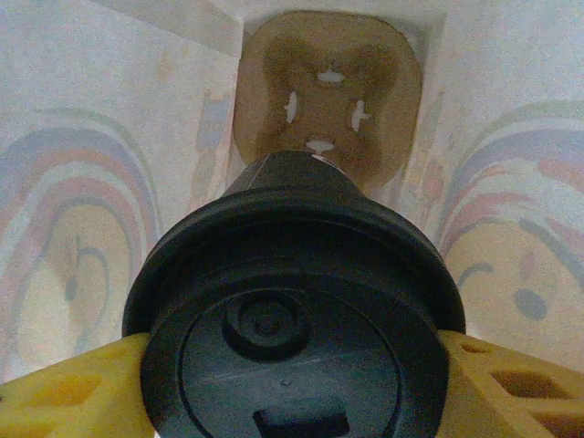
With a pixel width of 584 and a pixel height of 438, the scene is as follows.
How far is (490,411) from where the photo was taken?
6.2 cm

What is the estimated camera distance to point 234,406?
0.080m

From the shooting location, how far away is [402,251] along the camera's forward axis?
8.0 cm

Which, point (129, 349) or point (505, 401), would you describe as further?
point (129, 349)

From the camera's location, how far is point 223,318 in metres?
0.073

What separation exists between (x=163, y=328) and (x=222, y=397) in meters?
0.022

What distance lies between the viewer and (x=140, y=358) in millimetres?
79

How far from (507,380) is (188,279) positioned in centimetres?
6.7

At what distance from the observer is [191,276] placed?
0.242 feet

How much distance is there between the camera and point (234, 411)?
81 millimetres

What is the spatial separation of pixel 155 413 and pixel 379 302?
56mm

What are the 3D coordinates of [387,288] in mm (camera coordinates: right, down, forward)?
(19, 13, 70)

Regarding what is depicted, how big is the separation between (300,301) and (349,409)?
3.0 cm

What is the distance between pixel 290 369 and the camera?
0.252 ft

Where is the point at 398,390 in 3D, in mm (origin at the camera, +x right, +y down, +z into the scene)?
(24, 37, 77)

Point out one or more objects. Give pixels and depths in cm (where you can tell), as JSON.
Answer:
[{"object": "takeout coffee", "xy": [292, 338], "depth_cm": 7.6}, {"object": "bag", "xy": [83, 182]}, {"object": "brown cardboard insert", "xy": [328, 91]}]
